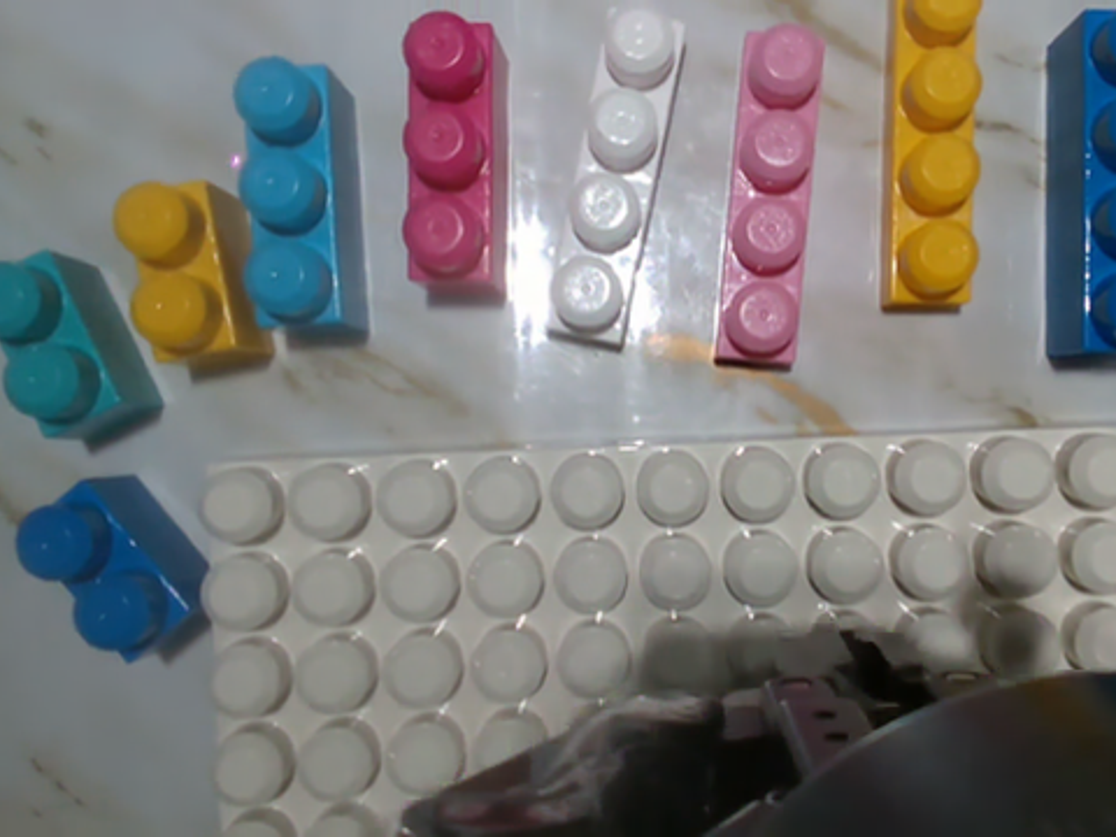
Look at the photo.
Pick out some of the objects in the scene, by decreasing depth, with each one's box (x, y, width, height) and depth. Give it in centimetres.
- pink toy brick: [714, 26, 111, 341], 39.1 cm
- white building block baseplate: [549, 7, 137, 342], 39.0 cm
- yellow toy brick: [881, 0, 100, 309], 38.8 cm
- yellow toy brick: [114, 181, 160, 191], 37.8 cm
- blue toy brick: [16, 477, 191, 186], 37.5 cm
- blue toy brick: [235, 58, 132, 279], 36.9 cm
- pink toy brick: [402, 12, 107, 288], 36.8 cm

